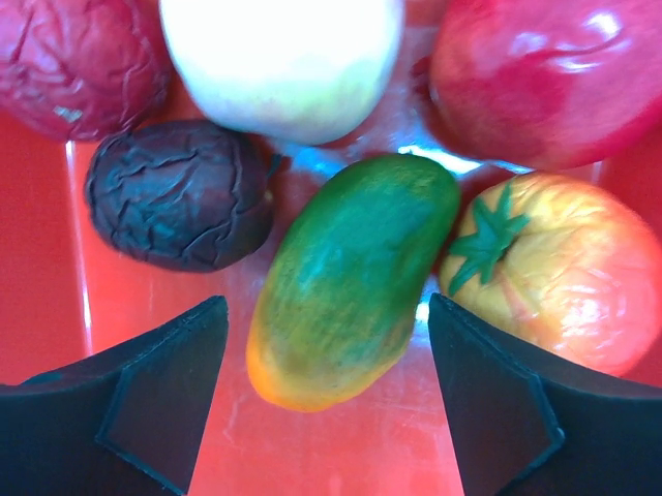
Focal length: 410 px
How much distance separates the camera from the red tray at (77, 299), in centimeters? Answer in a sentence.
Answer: From the viewpoint of this photo, the red tray is 21.7 cm away.
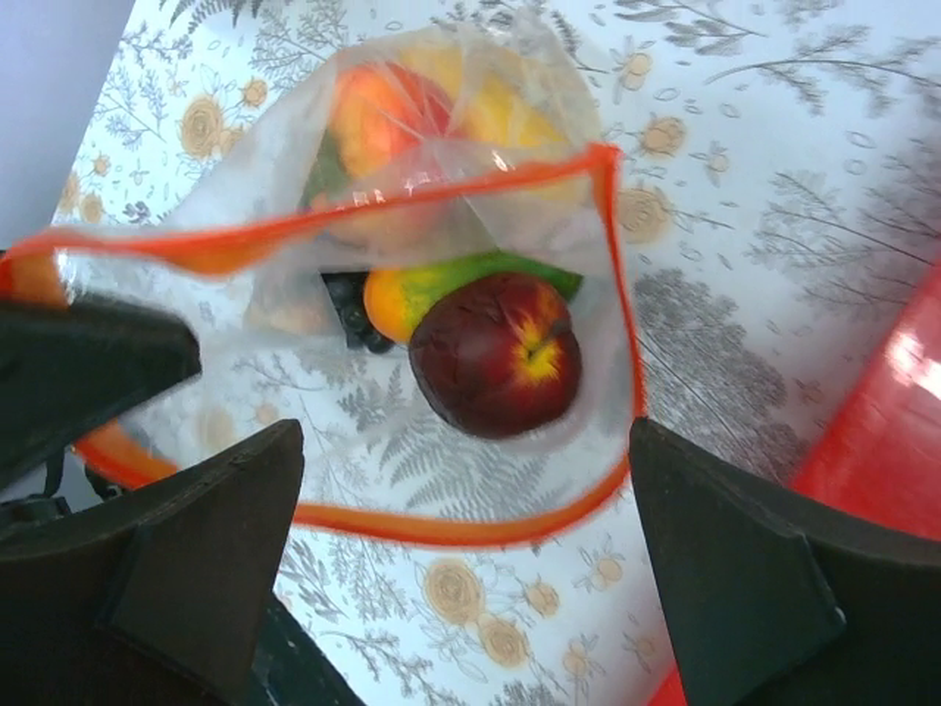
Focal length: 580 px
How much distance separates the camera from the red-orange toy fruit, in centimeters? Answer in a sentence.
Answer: From the viewpoint of this photo, the red-orange toy fruit is 21.0 cm away.
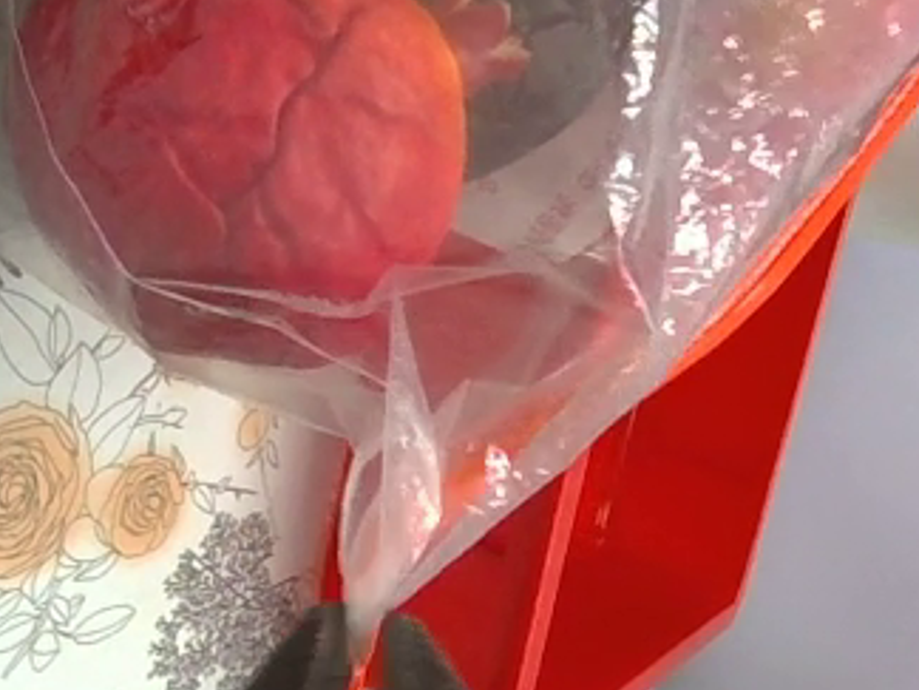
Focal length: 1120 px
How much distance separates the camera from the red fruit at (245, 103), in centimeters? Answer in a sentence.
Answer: From the viewpoint of this photo, the red fruit at (245, 103) is 14.2 cm away.
